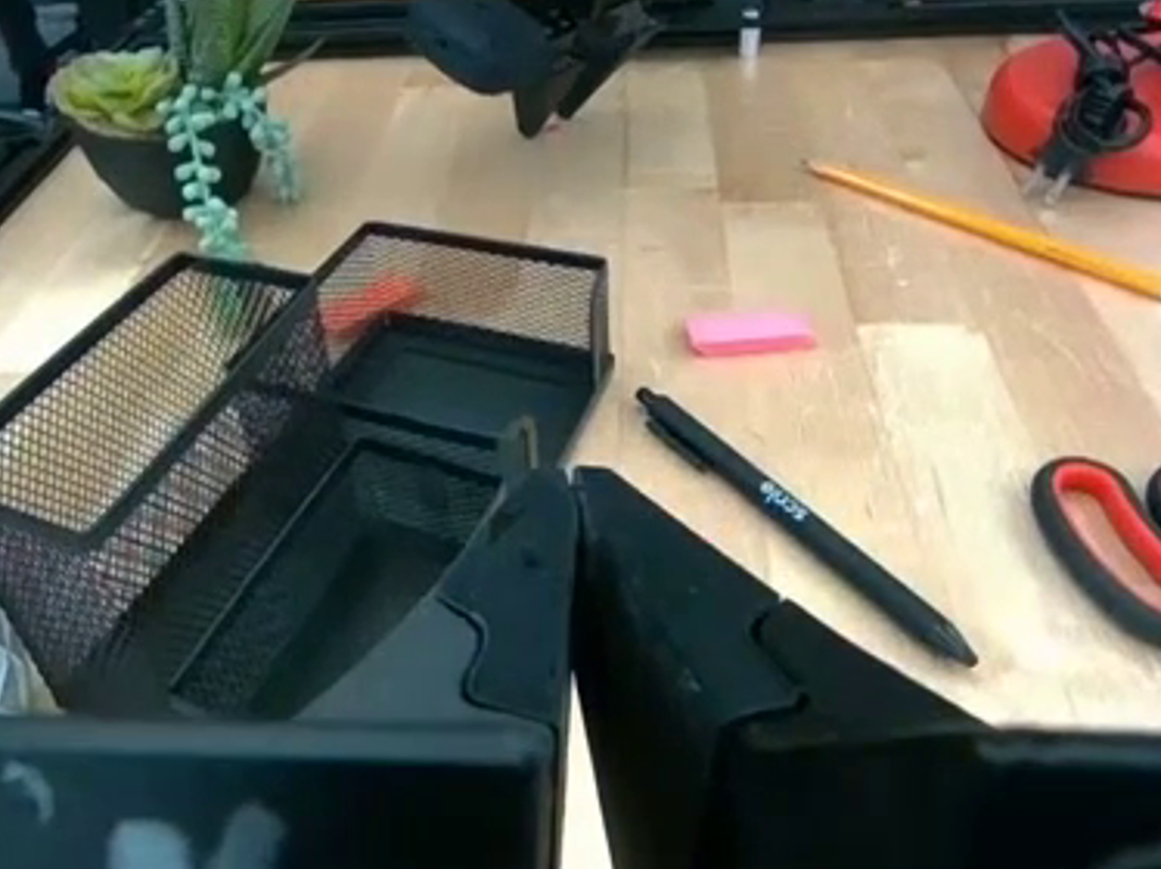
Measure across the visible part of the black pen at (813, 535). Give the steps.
Physical size ≈ 14.0 cm
Opposite edges: (637, 398), (977, 663)
Size in pixels = √((977 − 637)² + (663 − 398)²) = 431 px
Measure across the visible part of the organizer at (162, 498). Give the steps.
Physical size ≈ 21.3 cm
Opposite edges: (36, 656), (514, 246)
Size in pixels = √((514 − 36)² + (656 − 246)²) = 630 px
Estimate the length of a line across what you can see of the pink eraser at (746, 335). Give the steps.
Physical size ≈ 4.8 cm
Opposite edges: (687, 335), (811, 335)
Size in pixels = 811 − 687 = 124 px
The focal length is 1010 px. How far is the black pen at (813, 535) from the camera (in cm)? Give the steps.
Depth = focal length × physical size ÷ size in pixels = 1010 × 14.0 ÷ 431 = 32.8 cm
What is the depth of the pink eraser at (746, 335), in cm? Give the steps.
Depth = focal length × physical size ÷ size in pixels = 1010 × 4.8 ÷ 124 = 39.1 cm
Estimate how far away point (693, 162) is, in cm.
52.3
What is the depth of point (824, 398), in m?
0.373
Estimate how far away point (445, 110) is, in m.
0.608
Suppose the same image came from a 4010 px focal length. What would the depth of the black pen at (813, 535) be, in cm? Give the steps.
Depth = focal length × physical size ÷ size in pixels = 4010 × 14.0 ÷ 431 = 130.3 cm
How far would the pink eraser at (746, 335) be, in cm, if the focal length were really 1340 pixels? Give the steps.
Depth = focal length × physical size ÷ size in pixels = 1340 × 4.8 ÷ 124 = 51.9 cm
